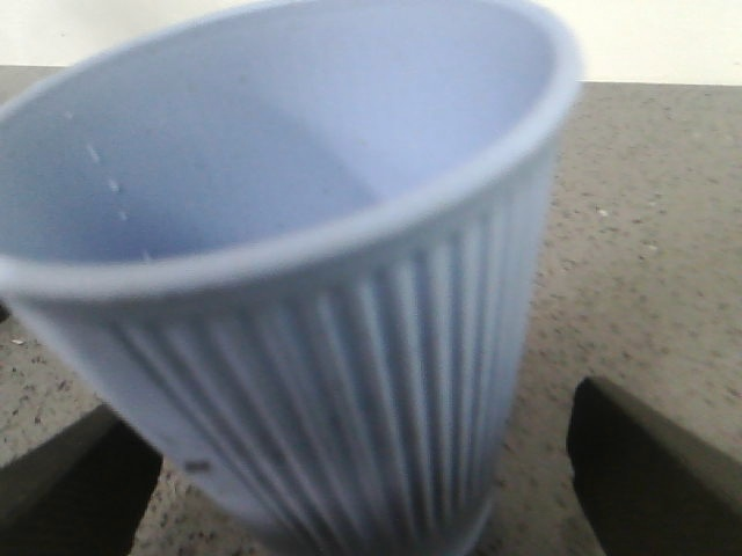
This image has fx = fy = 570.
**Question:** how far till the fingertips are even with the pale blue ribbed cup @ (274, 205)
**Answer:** Still 0.023 m.

